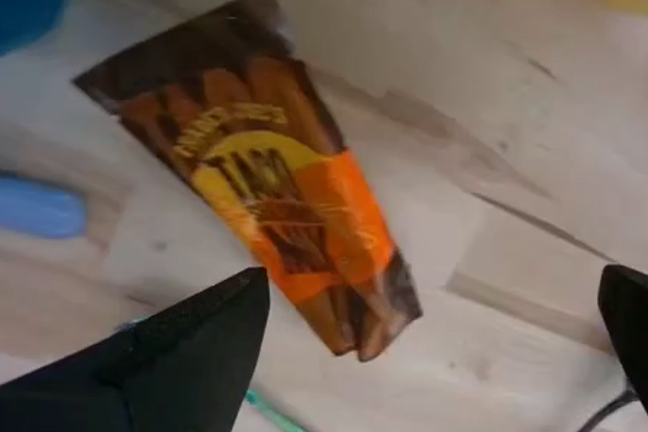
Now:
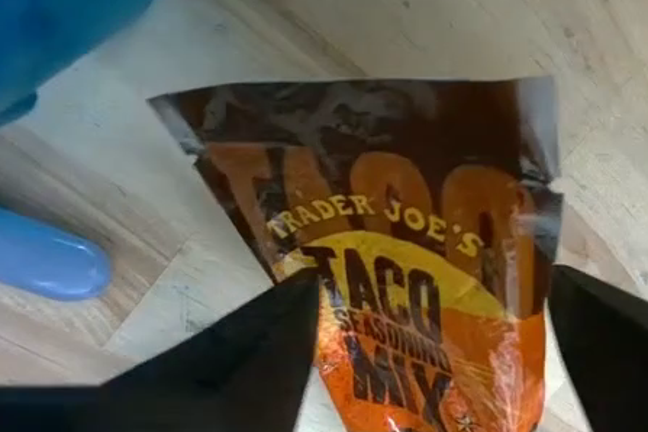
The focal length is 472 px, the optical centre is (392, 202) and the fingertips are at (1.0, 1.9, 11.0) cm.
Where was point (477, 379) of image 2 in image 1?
[334, 217]
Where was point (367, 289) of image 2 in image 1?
[256, 179]
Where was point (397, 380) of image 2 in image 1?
[305, 248]
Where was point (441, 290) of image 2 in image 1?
[285, 158]
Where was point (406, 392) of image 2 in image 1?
[314, 255]
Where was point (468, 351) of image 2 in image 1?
[320, 198]
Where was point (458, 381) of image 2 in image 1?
[328, 227]
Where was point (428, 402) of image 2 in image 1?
[323, 255]
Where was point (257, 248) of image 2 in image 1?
[178, 172]
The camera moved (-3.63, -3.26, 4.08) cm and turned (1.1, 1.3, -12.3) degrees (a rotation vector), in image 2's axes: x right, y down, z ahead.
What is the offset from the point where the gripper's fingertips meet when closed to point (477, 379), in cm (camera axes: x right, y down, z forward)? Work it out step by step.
Match in image 1: (334, 217)
Lens distortion: small
Corrected for the turn = (334, 217) rotated by (-1.1, -1.3, 12.3) degrees = (320, 212)
Parallax in y = 212 - 379 = -167 px
Pixels from centre = 212 - 202 = 10 px
Depth = (focal length × move down - pixels from centre × move ahead) / parallax = (472 × (-3.26) - 10 × 4.08) / (-167) = (-1538.72 - 40.8) / (-167) = -1579.52 / (-167) = 9.5 cm
Right of the camera = (x - centre x) × depth / focal length = (477 - 392) × 9.5 / 472 = 1.7 cm
Down from the camera = (y - centre y) × depth / focal length = (379 - 202) × 9.5 / 472 = 3.6 cm
Offset = (right, down, depth) - fingertips = (1.7, 3.6, 9.5) - (1.0, 1.9, 11.0) = (0.7, 1.7, -1.5) cm
Would closing now pinch that exact spot? maybe
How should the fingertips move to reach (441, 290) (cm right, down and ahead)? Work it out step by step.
Match in image 1: (285, 158)
Lens distortion: small
Corrected for the turn = (285, 158) rotated by (-1.1, -1.3, 12.3) degrees = (285, 144)
Parallax in x = 285 - 441 = -156 px
Pixels from centre = 285 - 392 = -107 px
Depth = (focal length × move right - pixels from centre × move ahead) / parallax = (472 × (-3.63) - (-107) × 4.08) / (-156) = (-1713.36 - (-436.56)) / (-156) = -1276.8 / (-156) = 8.2 cm
Right of the camera = (x - centre x) × depth / focal length = (441 - 392) × 8.2 / 472 = 0.9 cm
Down from the camera = (y - centre y) × depth / focal length = (290 - 202) × 8.2 / 472 = 1.5 cm
Offset = (right, down, depth) - fingertips = (0.9, 1.5, 8.2) - (1.0, 1.9, 11.0) = (-0.1, -0.4, -2.8) cm
Would closing now pinch that exact spot? maybe
